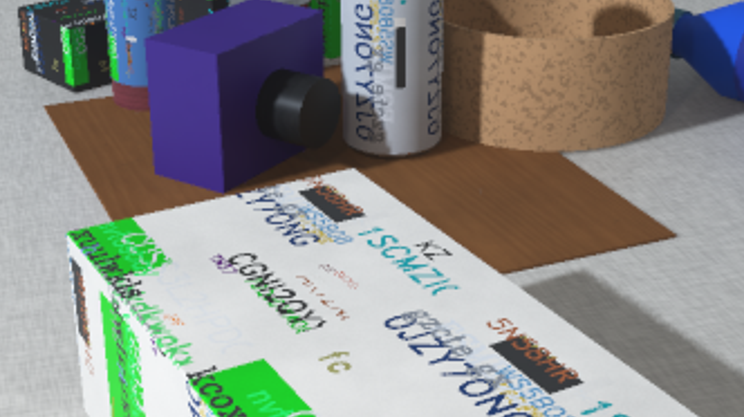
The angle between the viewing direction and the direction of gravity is 65 deg.
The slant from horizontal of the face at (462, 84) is 90 deg.
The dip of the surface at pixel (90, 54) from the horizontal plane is 90 deg.
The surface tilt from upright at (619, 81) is 0 deg.
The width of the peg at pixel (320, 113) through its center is 1.4 inches.
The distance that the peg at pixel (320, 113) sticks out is 1.1 inches.
